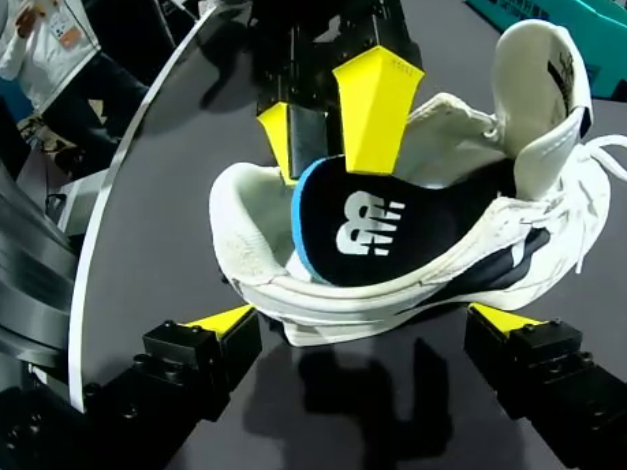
Farther one, the shoe at (328, 301) or the spot at (185, 108)?
A) the shoe at (328, 301)
B) the spot at (185, 108)
-> B
Farther one, the spot at (436, 344) or the spot at (200, 62)?
A) the spot at (436, 344)
B) the spot at (200, 62)
-> B
Farther one, the spot at (441, 2) or the spot at (392, 134)?
A) the spot at (392, 134)
B) the spot at (441, 2)
-> B
Farther one, the spot at (551, 247) or the spot at (230, 11)?
A) the spot at (230, 11)
B) the spot at (551, 247)
-> A
What distance separates the shoe at (328, 301) from the spot at (230, 11)?
A) 39 cm
B) 76 cm
C) 10 cm
D) 20 cm
-> B
Give an estimate of the distance between the spot at (436, 344) and the spot at (185, 108).
A) 41 cm
B) 20 cm
-> A
